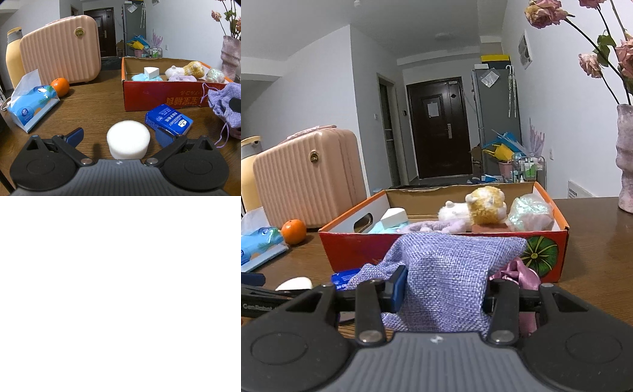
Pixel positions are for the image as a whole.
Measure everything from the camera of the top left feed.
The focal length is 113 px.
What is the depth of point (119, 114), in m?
0.23
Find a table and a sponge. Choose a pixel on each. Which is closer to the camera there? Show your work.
Table: pixel (93, 108), depth ~ 25.6 cm
Sponge: pixel (128, 138), depth ~ 14.2 cm
Compare the depths: 14.2 < 25.6
Closer: sponge
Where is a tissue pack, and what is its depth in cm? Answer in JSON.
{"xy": [168, 120], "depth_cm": 16.9}
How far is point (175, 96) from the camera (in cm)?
21.1
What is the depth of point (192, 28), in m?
0.82
